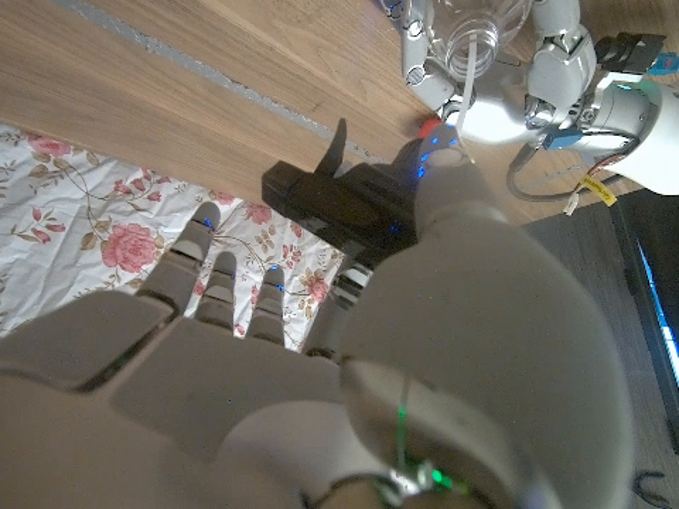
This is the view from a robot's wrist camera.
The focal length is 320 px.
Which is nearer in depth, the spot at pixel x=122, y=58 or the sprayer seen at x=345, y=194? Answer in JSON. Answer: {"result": "sprayer seen at x=345, y=194"}
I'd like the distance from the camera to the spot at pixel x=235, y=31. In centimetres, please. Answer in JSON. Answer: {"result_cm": 33.3}
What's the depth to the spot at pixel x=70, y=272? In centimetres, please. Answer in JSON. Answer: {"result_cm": 42.7}
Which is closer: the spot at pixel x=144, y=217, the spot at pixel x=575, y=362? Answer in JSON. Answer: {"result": "spot at pixel x=575, y=362"}
